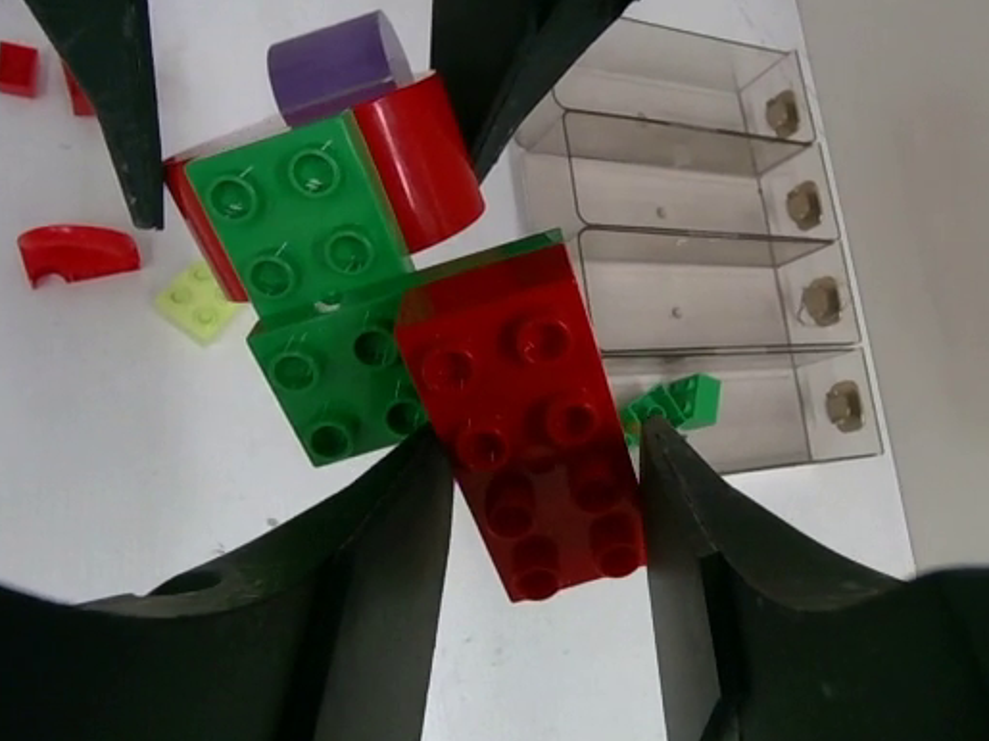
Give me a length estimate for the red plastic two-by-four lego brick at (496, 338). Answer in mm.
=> 61 millimeters end to end.
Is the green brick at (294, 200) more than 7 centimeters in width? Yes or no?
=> No
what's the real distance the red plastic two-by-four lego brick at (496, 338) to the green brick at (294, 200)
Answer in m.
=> 0.050 meters or so.
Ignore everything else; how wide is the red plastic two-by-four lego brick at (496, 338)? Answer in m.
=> Probably around 0.030 meters.
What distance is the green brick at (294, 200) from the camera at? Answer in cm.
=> 14.2 centimeters.
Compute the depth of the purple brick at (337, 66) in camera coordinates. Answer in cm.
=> 20.1 centimeters.
